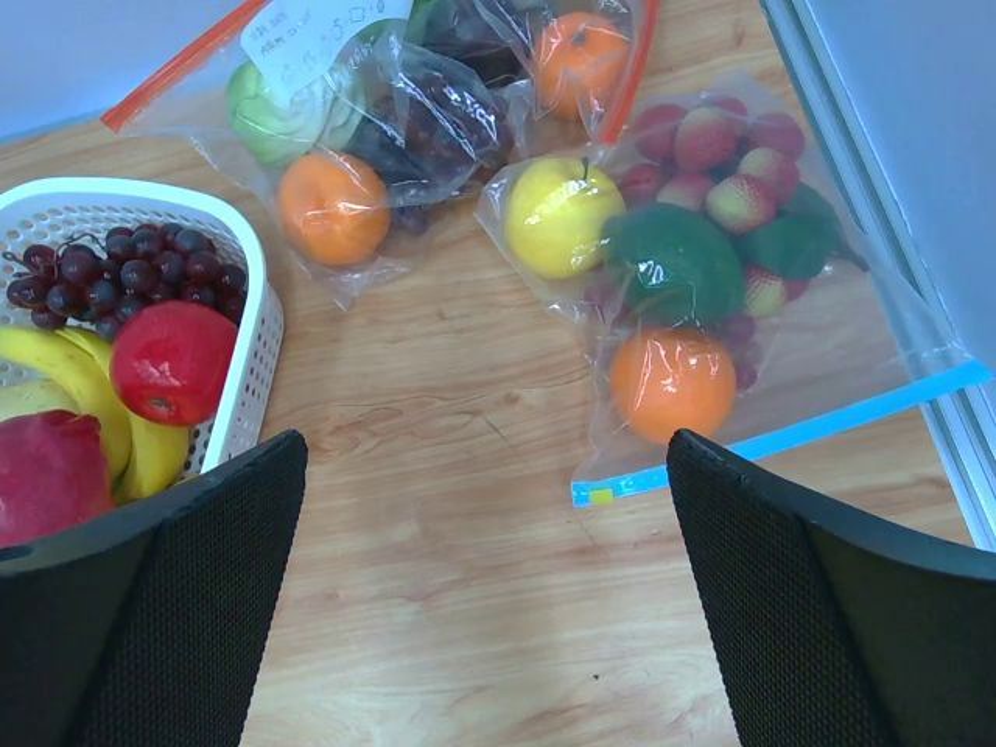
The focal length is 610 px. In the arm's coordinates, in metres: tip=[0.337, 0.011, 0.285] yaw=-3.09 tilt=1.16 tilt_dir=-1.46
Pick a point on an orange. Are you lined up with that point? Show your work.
Orange: at (673, 377)
Spot straight below the gripper: (542, 515)
Gap right in the picture ≈ 0.079 m
Gap up in the picture ≈ 0.071 m
Picture right, in the arm's axes = (cos(yaw), sin(yaw)) = (cos(-3.09), sin(-3.09)) = (-0.999, -0.052)
Picture up, in the arm's axes = (-sin(yaw), cos(yaw)) = (0.052, -0.999)
Move = gap right × picture right + gap up × picture up = 0.079 × (-0.999, -0.052) + 0.071 × (0.052, -0.999) = (-0.075, -0.075) m
Target = tip + move = (0.337, 0.011) + (-0.075, -0.075) = (0.262, -0.064) m
Distance to move = √((-0.075)² + (-0.075)²) = 0.106 m
Lined up (within 0.02 m)? 0.106 ≥ 0.02, so no
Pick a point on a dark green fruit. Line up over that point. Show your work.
Dark green fruit: at (676, 268)
Spot straight below the gripper: (542, 515)
Gap right in the picture ≈ 0.082 m
Gap up in the picture ≈ 0.126 m
Picture right, in the arm's axes = (cos(yaw), sin(yaw)) = (cos(-3.09), sin(-3.09)) = (-0.999, -0.052)
Picture up, in the arm's axes = (-sin(yaw), cos(yaw)) = (0.052, -0.999)
Move = gap right × picture right + gap up × picture up = 0.082 × (-0.999, -0.052) + 0.126 × (0.052, -0.999) = (-0.075, -0.130) m
Target = tip + move = (0.337, 0.011) + (-0.075, -0.130) = (0.262, -0.119) m
Distance to move = √((-0.075)² + (-0.130)²) = 0.150 m
Lined up to begin with (within 0.02 m)? 0.150 ≥ 0.02, so no
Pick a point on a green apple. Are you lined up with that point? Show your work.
Green apple: at (562, 203)
Spot straight below the gripper: (542, 515)
Gap right in the picture ≈ 0.020 m
Gap up in the picture ≈ 0.181 m
Picture right, in the arm's axes = (cos(yaw), sin(yaw)) = (cos(-3.09), sin(-3.09)) = (-0.999, -0.052)
Picture up, in the arm's axes = (-sin(yaw), cos(yaw)) = (0.052, -0.999)
Move = gap right × picture right + gap up × picture up = 0.020 × (-0.999, -0.052) + 0.181 × (0.052, -0.999) = (-0.011, -0.182) m
Target = tip + move = (0.337, 0.011) + (-0.011, -0.182) = (0.326, -0.171) m
Distance to move = √((-0.011)² + (-0.182)²) = 0.182 m
Lined up (within 0.02 m)? 0.182 ≥ 0.02, so no
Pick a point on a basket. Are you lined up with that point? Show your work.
Basket: at (42, 210)
Spot straight below the gripper: (542, 515)
Gap right in the picture ≈ -0.351 m
Gap up in the picture ≈ 0.209 m
Picture right, in the arm's axes = (cos(yaw), sin(yaw)) = (cos(-3.09), sin(-3.09)) = (-0.999, -0.052)
Picture up, in the arm's axes = (-sin(yaw), cos(yaw)) = (0.052, -0.999)
Move = gap right × picture right + gap up × picture up = -0.351 × (-0.999, -0.052) + 0.209 × (0.052, -0.999) = (0.362, -0.191) m
Target = tip + move = (0.337, 0.011) + (0.362, -0.191) = (0.699, -0.180) m
Distance to move = √(0.362² + (-0.191)²) = 0.409 m
Lined up (within 0.02 m)? 0.409 ≥ 0.02, so no
